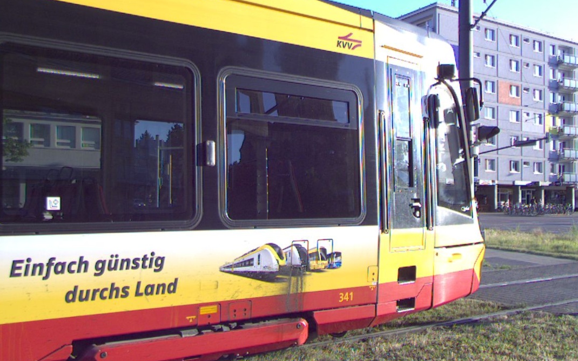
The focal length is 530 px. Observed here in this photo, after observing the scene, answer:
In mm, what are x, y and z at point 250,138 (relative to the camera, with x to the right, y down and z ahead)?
(-499, -518, 6869)

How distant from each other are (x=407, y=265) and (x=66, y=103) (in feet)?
13.4

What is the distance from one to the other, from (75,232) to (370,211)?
2767 mm

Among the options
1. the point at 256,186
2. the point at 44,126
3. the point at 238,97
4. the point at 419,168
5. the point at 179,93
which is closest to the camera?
the point at 44,126

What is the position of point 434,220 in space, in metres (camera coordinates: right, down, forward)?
(1.56, 0.42, 5.86)

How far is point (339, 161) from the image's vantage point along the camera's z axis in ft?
16.6

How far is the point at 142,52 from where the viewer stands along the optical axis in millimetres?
3970

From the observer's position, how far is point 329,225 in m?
4.86

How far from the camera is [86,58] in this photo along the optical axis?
3699 mm

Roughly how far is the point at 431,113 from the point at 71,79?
4111 mm

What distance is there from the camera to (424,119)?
20.6 ft

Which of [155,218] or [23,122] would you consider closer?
[23,122]

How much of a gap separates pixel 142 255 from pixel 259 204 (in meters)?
1.22

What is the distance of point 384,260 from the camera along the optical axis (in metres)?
5.31

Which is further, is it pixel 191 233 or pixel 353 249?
pixel 353 249

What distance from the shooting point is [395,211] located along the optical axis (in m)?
5.57

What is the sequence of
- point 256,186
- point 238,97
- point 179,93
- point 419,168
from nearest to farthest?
point 179,93 < point 256,186 < point 419,168 < point 238,97

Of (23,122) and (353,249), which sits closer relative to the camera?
(23,122)

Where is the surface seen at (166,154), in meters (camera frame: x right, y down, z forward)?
(-0.97, -0.20, 4.12)

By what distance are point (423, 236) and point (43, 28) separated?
13.6 feet

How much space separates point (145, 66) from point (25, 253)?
1.59 m

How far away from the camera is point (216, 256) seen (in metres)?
4.18

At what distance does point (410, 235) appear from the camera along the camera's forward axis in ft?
18.3
